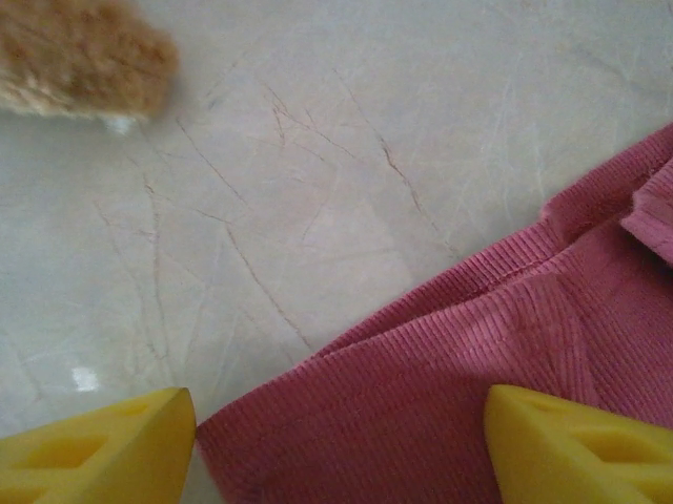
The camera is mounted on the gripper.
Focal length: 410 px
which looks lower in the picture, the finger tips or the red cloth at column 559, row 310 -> the finger tips
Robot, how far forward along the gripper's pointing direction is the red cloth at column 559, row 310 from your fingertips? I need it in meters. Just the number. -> 0.014
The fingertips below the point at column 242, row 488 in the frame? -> no
